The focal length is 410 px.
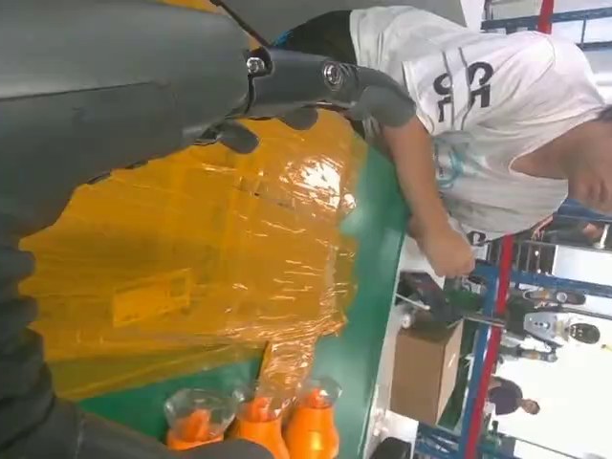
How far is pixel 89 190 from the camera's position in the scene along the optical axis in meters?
0.267

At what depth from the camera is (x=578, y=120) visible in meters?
0.670

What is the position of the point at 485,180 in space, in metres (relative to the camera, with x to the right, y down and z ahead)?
(0.372, -0.102, 0.832)

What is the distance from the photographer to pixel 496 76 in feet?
2.157

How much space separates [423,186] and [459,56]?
0.811ft

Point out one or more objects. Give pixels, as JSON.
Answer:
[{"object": "sheet", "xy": [198, 250]}]

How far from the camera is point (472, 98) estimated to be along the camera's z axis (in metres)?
0.686

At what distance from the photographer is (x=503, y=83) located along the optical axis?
659 millimetres

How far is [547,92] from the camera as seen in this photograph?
65.7 centimetres

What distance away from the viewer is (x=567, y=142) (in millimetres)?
682

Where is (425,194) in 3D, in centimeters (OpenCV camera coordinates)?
(24.1, -7.0, 82.0)

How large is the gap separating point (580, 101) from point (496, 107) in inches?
5.29

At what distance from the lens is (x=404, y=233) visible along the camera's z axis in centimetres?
94.1

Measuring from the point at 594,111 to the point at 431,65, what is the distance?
282mm
